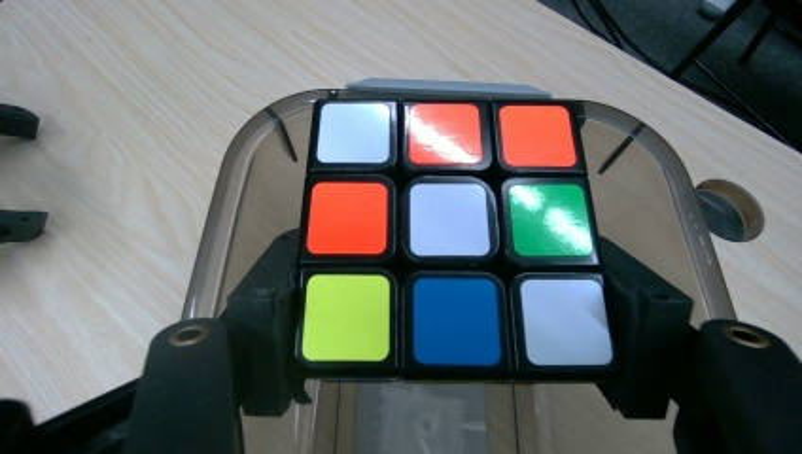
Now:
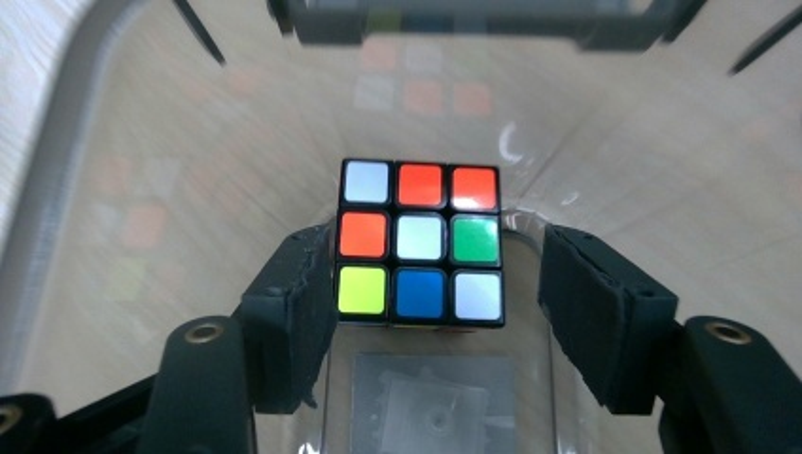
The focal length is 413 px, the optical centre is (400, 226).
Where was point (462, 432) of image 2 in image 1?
[445, 435]
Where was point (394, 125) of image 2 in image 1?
hidden
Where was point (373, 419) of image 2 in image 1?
[375, 425]
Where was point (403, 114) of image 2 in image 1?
hidden
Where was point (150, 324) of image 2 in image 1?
hidden
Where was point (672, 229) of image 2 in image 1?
hidden
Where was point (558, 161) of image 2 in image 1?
hidden
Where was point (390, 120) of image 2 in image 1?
hidden
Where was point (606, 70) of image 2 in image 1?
hidden
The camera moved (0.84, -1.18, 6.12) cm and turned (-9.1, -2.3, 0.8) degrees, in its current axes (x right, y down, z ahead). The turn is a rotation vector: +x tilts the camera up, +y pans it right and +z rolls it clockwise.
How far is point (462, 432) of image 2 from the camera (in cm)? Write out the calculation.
Same point in image 1: (445, 435)
Lens distortion: small
Corrected for the turn = (445, 435) rotated by (9.1, 2.3, -0.8) degrees = (461, 358)
Shift in y = 358 − 432 = -74 px
Pixels from centre = 358 − 226 = 132 px
Depth = (focal length × move down − pixels from centre × move ahead) / shift = (413 × (-1.18) − 132 × 6.12) / (-74) = (-487.34 − 807.84) / (-74) = -1295.18 / (-74) = 17.5 cm
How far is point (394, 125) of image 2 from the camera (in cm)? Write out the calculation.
Same point in image 1: hidden, so can't triangulate
Estimated depth ≈ 21.6 cm
